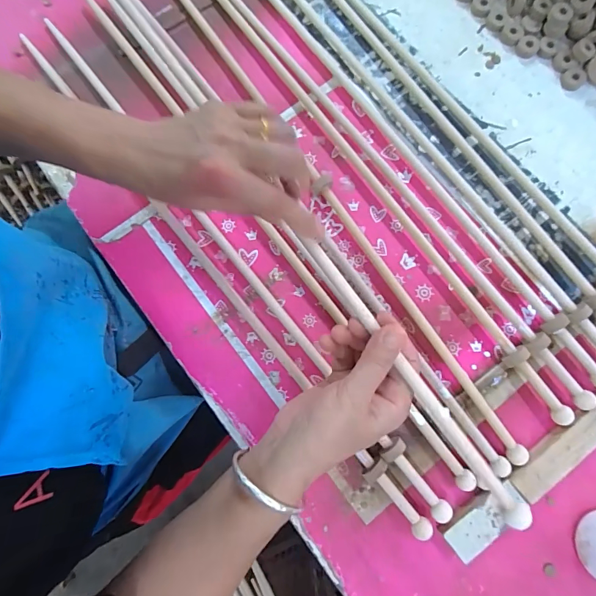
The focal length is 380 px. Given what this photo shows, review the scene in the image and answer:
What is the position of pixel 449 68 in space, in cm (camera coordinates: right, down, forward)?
(18.3, -27.9, 44.8)

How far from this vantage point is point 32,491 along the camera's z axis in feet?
0.706

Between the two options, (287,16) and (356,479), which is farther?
(287,16)

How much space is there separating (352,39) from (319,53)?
0.045 meters

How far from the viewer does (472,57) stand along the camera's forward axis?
17.76 inches

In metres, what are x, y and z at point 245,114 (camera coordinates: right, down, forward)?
(-0.038, -0.135, 0.271)

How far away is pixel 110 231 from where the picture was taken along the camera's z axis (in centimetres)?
41.6

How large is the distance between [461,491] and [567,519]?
0.103m

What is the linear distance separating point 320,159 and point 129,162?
0.230 m

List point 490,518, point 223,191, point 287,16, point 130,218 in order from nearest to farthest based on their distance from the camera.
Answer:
point 223,191
point 490,518
point 130,218
point 287,16

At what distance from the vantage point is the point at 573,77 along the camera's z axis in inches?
17.32

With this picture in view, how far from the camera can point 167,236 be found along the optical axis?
41.7 cm

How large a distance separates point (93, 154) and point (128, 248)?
155mm

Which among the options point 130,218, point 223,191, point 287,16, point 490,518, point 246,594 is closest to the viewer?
point 223,191

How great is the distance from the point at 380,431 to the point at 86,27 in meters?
0.578

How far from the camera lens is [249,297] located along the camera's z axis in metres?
0.408

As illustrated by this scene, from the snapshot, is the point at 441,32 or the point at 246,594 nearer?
the point at 441,32

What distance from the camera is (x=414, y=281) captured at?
1.351 feet

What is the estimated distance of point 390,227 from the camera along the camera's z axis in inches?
16.63

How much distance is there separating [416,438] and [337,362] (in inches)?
5.26

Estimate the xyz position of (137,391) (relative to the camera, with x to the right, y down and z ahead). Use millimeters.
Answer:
(-160, 92, 380)

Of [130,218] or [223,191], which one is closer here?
[223,191]

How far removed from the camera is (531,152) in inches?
17.04
